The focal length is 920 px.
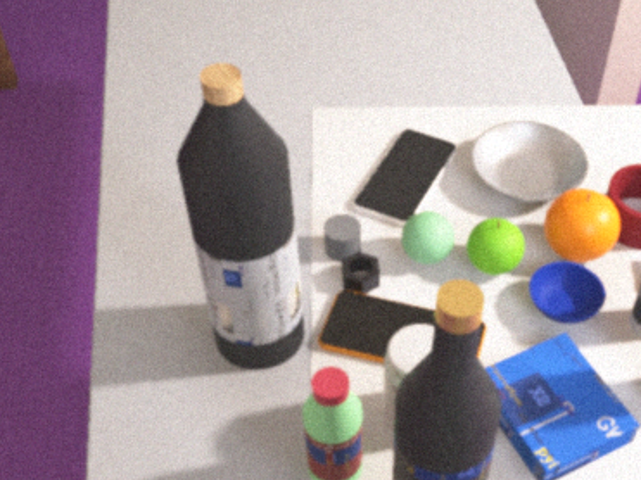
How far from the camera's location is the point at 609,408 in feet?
2.648

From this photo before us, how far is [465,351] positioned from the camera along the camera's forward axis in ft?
1.874

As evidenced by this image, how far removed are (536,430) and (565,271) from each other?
0.210 metres

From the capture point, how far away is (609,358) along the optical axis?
2.894 ft

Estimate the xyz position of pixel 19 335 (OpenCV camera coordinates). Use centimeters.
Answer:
(-61.7, 20.1, 198.8)

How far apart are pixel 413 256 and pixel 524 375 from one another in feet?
0.609

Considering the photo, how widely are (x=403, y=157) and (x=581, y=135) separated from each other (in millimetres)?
229

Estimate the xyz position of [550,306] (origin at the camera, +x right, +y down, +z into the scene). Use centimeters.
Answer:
(23.7, 6.8, 92.6)

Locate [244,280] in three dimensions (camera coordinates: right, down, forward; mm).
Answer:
(-64, 35, 799)

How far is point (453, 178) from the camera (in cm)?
107.0

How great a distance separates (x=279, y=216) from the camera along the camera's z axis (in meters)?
0.766

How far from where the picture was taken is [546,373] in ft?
2.746

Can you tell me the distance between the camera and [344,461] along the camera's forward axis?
765 mm

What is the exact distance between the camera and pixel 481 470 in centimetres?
65.3

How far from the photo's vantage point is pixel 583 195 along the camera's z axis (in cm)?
93.8
